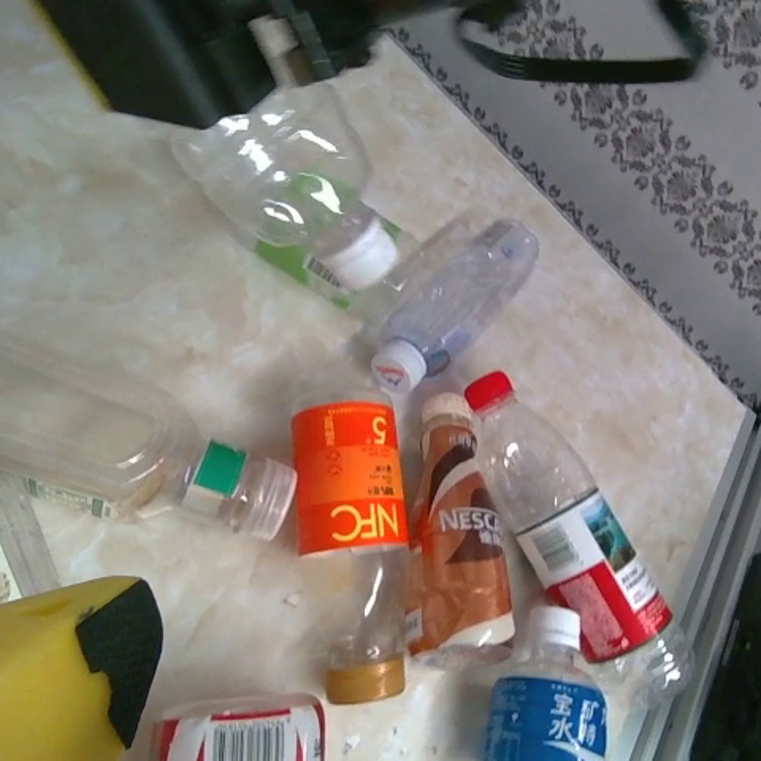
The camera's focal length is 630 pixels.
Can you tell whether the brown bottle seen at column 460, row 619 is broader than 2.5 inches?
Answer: Nope.
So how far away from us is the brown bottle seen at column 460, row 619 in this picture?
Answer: About 31.7 centimetres.
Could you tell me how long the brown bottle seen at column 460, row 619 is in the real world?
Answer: About 16.2 centimetres.
